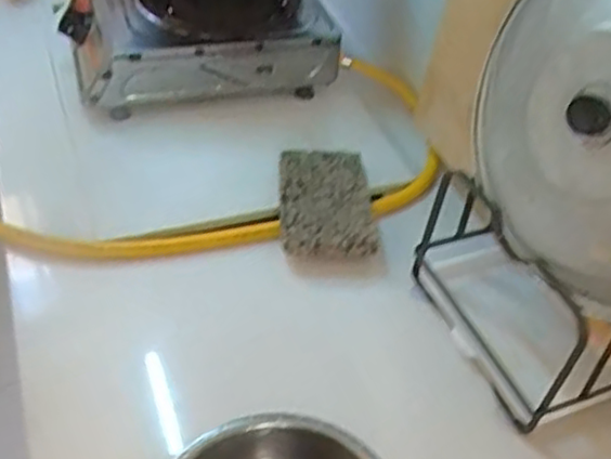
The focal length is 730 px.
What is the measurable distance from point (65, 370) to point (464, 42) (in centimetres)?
63.1

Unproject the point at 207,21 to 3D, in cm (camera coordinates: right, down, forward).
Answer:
(-14.0, -29.8, 103.9)

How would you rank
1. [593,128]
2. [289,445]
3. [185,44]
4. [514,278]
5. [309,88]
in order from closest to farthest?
[593,128] → [289,445] → [514,278] → [185,44] → [309,88]

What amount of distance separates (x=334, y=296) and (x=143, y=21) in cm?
49.2

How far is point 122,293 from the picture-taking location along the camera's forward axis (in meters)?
0.864

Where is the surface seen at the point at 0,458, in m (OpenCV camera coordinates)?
(-0.694, 0.521, 1.702)

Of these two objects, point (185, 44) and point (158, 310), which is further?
point (185, 44)

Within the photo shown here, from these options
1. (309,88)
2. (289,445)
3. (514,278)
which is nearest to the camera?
(289,445)

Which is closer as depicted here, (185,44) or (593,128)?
(593,128)

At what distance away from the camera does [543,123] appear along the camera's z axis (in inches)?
24.27

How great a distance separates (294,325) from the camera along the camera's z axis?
2.854 ft

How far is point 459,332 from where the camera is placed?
2.553 feet

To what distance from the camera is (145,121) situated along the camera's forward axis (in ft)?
3.464

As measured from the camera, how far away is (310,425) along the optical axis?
0.629 metres

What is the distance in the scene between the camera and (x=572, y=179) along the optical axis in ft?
1.969

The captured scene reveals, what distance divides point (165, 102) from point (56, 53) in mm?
228

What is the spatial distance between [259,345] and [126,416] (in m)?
0.183

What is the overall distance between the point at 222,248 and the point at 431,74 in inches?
14.17

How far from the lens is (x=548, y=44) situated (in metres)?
0.623

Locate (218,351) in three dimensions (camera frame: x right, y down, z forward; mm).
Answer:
(-104, 145, 877)

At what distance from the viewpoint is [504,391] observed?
730 millimetres

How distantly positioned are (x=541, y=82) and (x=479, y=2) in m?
0.285

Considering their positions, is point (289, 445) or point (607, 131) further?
point (289, 445)
